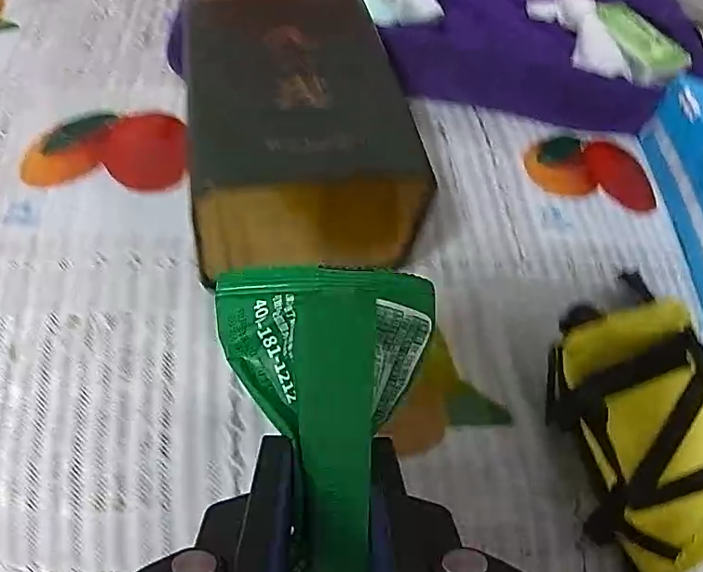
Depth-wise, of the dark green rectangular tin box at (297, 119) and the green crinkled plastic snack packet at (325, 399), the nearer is the green crinkled plastic snack packet.
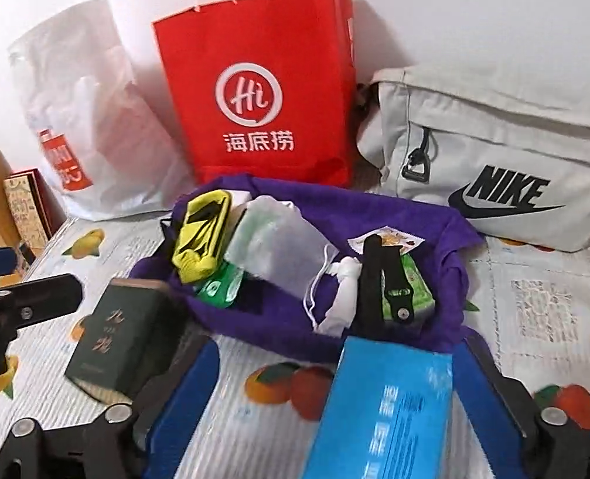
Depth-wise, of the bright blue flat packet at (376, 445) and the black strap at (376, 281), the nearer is the bright blue flat packet.
